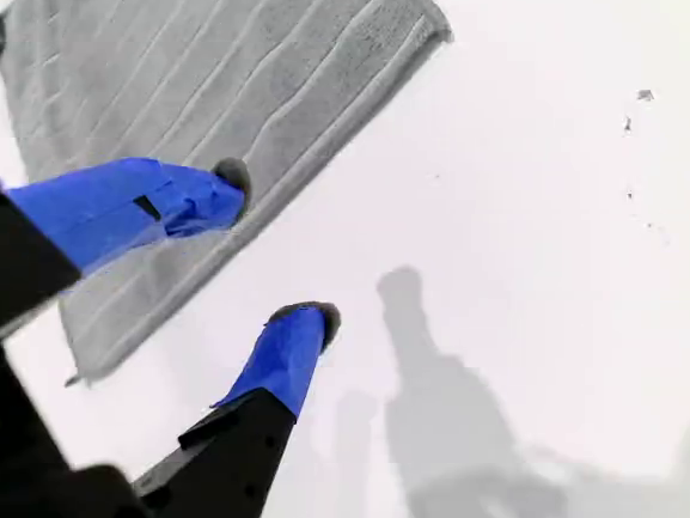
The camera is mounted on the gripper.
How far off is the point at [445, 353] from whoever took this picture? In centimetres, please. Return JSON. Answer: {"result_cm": 18.6}
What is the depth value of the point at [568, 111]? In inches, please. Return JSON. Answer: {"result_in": 6.4}
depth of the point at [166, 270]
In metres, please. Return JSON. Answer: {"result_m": 0.274}
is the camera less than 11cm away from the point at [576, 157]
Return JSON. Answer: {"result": false}
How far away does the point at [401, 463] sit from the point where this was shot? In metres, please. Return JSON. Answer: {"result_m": 0.195}
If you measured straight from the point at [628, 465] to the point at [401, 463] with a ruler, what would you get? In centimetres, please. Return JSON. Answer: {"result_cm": 7.5}
